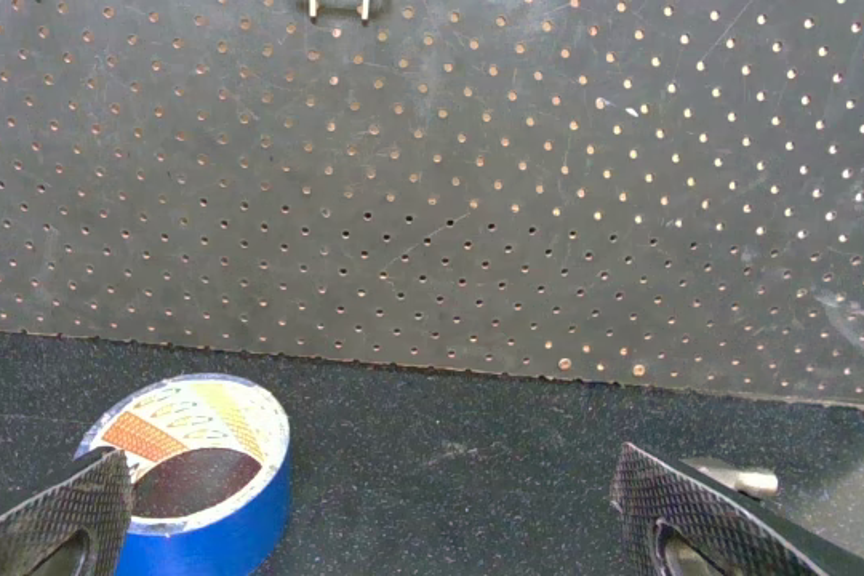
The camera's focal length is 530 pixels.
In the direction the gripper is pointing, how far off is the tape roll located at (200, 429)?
~13.7 cm
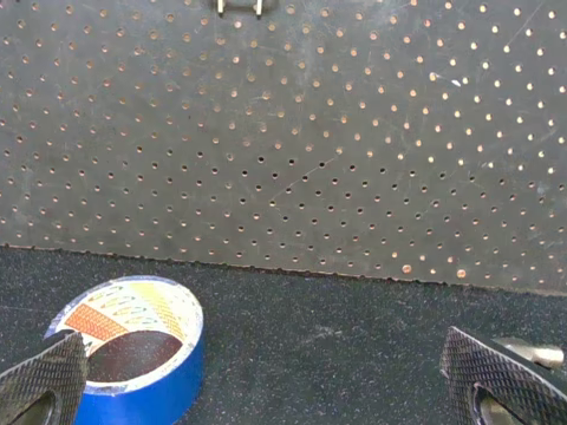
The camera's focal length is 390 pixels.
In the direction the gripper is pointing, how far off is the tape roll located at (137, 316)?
~13.7 cm
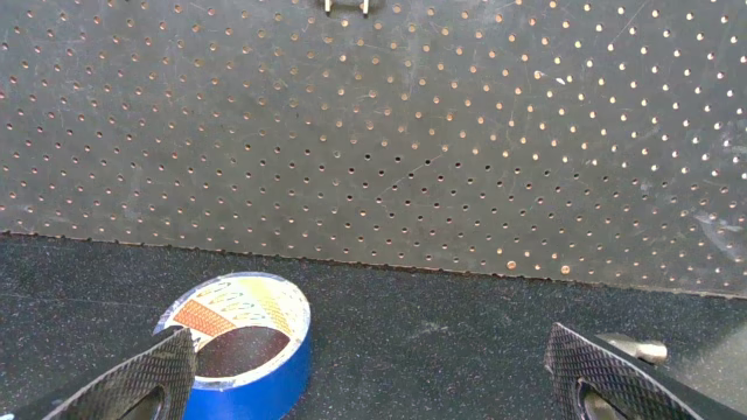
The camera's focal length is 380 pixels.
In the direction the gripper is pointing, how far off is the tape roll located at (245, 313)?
~13.7 cm
